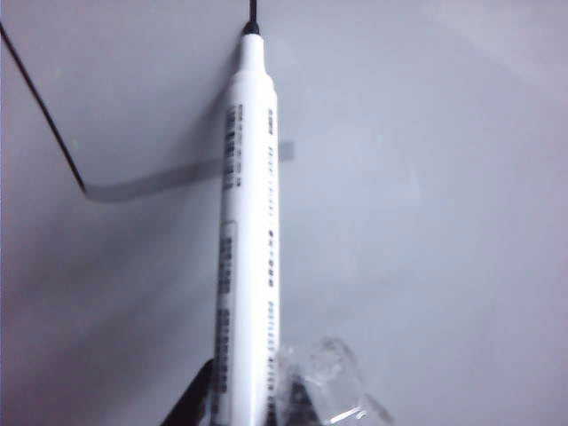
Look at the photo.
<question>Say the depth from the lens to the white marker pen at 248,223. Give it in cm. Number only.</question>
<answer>9.8</answer>
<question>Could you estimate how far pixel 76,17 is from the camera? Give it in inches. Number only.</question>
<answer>5.0</answer>
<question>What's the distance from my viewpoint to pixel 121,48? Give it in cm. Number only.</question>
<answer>13.1</answer>
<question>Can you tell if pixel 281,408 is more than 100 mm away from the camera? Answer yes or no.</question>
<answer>No.</answer>
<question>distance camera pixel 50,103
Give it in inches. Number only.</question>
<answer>5.6</answer>
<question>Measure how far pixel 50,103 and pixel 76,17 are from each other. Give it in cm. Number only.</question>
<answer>3.3</answer>
